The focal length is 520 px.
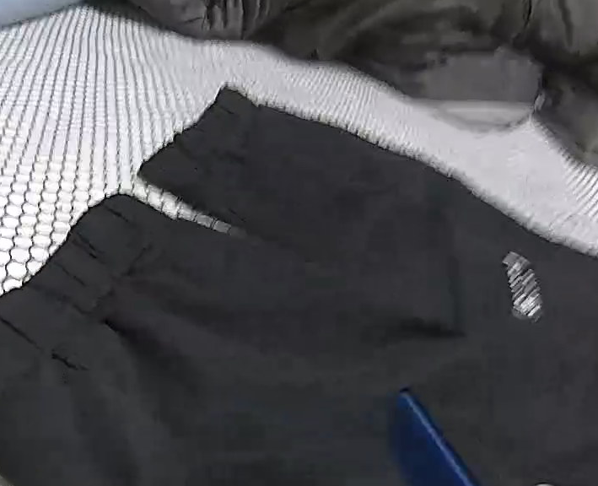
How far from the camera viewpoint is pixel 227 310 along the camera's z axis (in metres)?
0.245

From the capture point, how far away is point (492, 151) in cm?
65.2

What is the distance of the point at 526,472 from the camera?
0.237 m

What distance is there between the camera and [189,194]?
13.02 inches

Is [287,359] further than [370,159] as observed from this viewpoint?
No

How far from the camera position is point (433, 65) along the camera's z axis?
704mm

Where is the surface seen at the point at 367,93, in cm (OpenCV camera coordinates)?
(9.6, -19.6, 66.7)

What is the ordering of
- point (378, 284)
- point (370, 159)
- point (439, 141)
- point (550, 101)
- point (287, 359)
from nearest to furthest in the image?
point (287, 359) < point (378, 284) < point (370, 159) < point (439, 141) < point (550, 101)

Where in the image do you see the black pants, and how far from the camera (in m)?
(281, 368), 0.227 m

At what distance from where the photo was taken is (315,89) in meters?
0.623

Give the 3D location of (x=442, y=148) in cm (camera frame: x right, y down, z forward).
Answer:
(17.3, -11.0, 59.6)

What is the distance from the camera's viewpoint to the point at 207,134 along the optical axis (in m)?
0.399

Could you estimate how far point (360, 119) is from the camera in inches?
23.07

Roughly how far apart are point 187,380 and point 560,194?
57.1cm

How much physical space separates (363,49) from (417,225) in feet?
1.308

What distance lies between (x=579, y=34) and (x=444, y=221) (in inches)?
25.47

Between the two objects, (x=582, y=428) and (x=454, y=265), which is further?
(x=454, y=265)
